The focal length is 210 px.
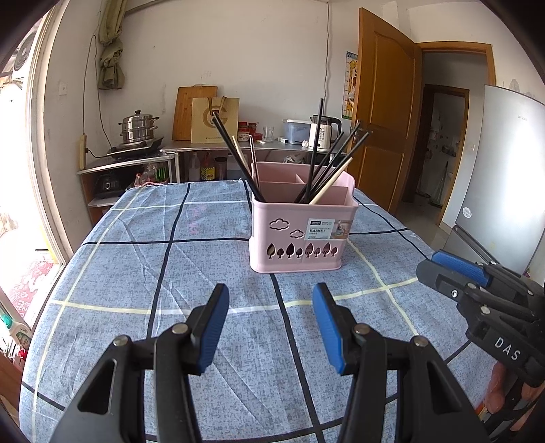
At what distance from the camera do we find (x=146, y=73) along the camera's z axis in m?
1.049

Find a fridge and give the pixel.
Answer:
[504,177]

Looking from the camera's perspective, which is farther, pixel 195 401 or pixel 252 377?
pixel 252 377

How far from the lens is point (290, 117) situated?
59.36 inches

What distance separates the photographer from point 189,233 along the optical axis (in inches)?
14.64

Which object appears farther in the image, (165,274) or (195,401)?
(165,274)

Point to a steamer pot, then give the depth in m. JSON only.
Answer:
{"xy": [138, 126], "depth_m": 1.030}

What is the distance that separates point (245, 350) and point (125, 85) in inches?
74.84

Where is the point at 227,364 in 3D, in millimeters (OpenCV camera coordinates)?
(-43, 132, 181)

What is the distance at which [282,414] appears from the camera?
0.452ft

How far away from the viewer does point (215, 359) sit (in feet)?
0.601

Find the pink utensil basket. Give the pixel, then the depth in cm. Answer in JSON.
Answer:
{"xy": [296, 235], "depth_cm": 28.4}

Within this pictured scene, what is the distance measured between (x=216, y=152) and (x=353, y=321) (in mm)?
1565

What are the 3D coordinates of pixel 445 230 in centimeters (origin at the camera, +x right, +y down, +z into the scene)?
(242.6, -4.8, 213.8)

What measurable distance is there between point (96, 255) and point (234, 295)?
0.910ft

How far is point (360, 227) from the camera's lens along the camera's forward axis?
0.444 metres

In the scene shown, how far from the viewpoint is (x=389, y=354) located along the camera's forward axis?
0.063 m

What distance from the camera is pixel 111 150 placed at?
955 millimetres

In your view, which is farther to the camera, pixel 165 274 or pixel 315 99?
pixel 315 99

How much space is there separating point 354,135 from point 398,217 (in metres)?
1.528
